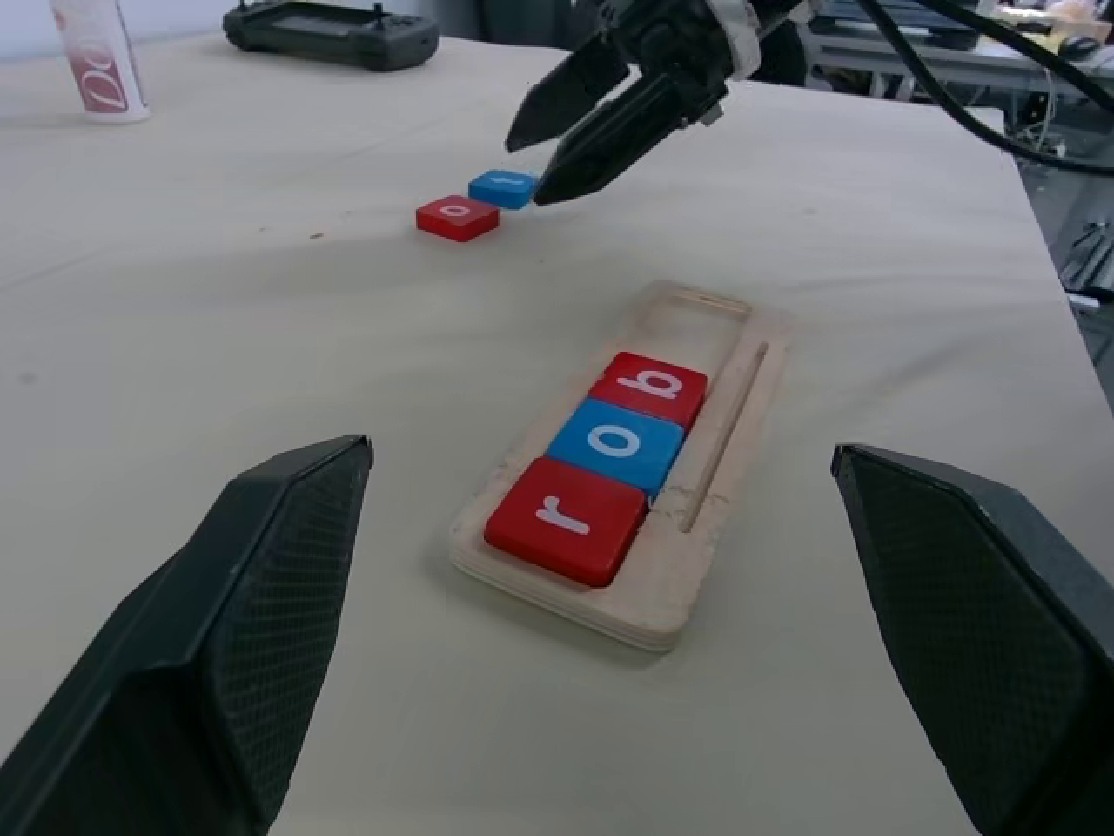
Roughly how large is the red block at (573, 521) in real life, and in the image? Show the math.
True size ≈ 3.5 cm
Edge pixels: (508, 493), (629, 545)
Apparent size = √((629 − 508)² + (545 − 493)²) = 132 px
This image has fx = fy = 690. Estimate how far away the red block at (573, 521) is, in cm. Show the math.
Depth = focal length × true size ÷ apparent size = 690 × 3.5 ÷ 132 = 18.3 cm
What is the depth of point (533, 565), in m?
0.170
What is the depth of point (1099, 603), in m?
0.061
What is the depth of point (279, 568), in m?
0.069
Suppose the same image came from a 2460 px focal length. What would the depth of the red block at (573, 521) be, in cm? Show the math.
Depth = focal length × true size ÷ apparent size = 2460 × 3.5 ÷ 132 = 65.2 cm
